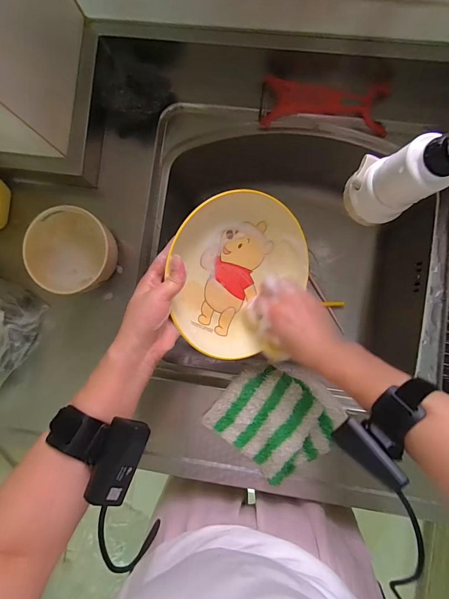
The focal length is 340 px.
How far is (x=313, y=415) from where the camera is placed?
44.7 cm

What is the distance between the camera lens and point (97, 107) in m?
0.47

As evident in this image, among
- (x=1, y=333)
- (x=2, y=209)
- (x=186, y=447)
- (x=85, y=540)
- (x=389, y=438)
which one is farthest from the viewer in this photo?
(x=85, y=540)

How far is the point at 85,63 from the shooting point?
44.4 cm

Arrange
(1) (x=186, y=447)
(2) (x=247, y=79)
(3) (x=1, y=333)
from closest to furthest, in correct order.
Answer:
(3) (x=1, y=333)
(2) (x=247, y=79)
(1) (x=186, y=447)

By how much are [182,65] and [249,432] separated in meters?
0.56

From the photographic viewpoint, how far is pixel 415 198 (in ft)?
0.84

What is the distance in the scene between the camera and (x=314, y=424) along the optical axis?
449 mm

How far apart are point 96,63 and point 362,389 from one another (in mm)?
523

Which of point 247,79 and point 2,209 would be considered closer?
point 2,209

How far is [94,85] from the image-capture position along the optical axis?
458 millimetres

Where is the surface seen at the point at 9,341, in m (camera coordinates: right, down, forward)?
(-0.290, 0.056, 0.457)

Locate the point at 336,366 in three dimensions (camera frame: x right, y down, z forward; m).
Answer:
(0.118, 0.071, 0.355)

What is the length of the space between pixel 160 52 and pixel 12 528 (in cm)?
60.5

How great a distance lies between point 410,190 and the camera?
0.25 m

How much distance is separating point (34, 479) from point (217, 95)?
583 mm

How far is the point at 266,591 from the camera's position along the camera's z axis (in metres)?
0.26

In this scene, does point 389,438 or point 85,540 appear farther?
point 85,540

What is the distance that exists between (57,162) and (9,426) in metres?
0.40

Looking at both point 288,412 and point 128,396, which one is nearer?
point 128,396

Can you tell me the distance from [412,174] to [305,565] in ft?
1.26

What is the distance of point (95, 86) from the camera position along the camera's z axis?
462 millimetres

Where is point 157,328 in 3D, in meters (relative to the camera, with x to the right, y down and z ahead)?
(-0.067, 0.029, 0.342)
